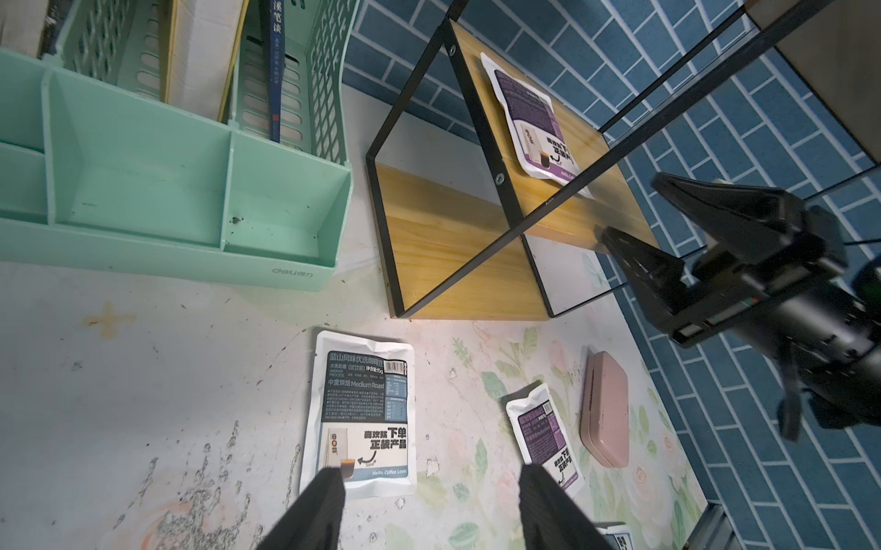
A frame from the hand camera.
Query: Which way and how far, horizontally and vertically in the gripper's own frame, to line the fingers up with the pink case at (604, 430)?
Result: Move 0.235 metres right and 0.255 metres down.
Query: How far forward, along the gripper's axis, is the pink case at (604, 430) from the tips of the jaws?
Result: Roughly 0.233 metres.
